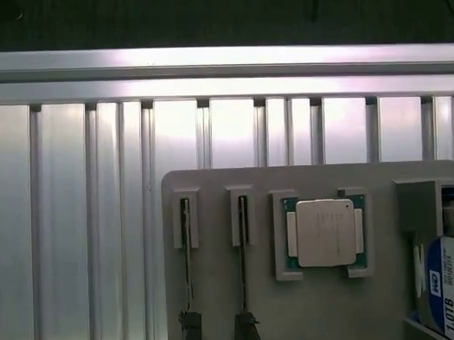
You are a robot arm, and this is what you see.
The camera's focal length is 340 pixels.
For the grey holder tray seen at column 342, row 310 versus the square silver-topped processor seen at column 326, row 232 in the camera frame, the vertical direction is down.
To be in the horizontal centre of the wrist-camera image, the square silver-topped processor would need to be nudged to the left.
